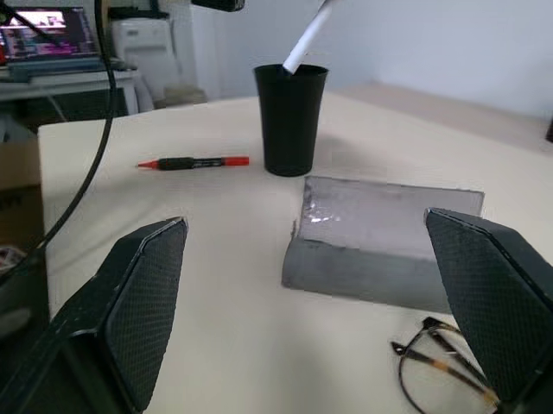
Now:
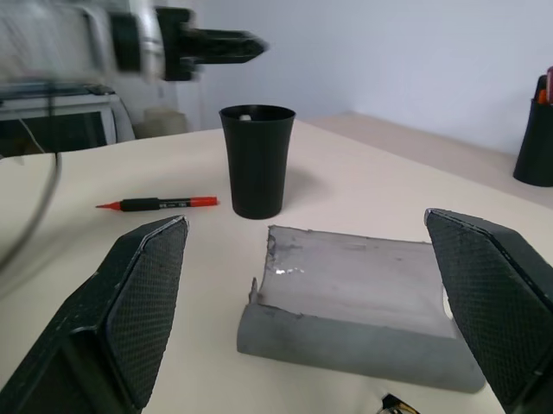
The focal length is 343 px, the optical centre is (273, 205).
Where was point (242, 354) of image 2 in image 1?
[284, 288]
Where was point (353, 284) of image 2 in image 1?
[388, 231]
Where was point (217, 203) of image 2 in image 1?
[249, 162]
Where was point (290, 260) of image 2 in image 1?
[326, 208]
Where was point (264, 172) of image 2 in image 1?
[298, 128]
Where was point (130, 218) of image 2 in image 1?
[169, 176]
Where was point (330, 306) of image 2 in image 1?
[366, 249]
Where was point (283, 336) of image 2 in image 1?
[327, 268]
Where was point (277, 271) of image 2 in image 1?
[313, 219]
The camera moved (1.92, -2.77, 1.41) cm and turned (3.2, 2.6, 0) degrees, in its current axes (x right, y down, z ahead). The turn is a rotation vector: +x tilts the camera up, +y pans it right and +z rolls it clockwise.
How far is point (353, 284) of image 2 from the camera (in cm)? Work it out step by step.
Match in image 1: (388, 231)
Lens distortion: small
Corrected for the turn = (388, 231) rotated by (-3.2, -2.6, 0) degrees = (372, 250)
Disparity in y = 250 - 284 = -34 px
Pixels from centre = 250 - 205 = 45 px
Depth = (focal length × move down - pixels from centre × move ahead) / disparity = (343 × (-2.77) - 45 × 1.41) / (-34) = (-950.11 - 63.45) / (-34) = -1013.56 / (-34) = 29.8 cm
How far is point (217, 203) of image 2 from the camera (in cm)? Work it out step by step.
Match in image 1: (249, 162)
Lens distortion: small
Corrected for the turn = (249, 162) rotated by (-3.2, -2.6, 0) degrees = (233, 181)
Disparity in y = 181 - 203 = -22 px
Pixels from centre = 181 - 205 = -24 px
Depth = (focal length × move down - pixels from centre × move ahead) / disparity = (343 × (-2.77) - (-24) × 1.41) / (-22) = (-950.11 - (-33.84)) / (-22) = -916.27 / (-22) = 41.6 cm
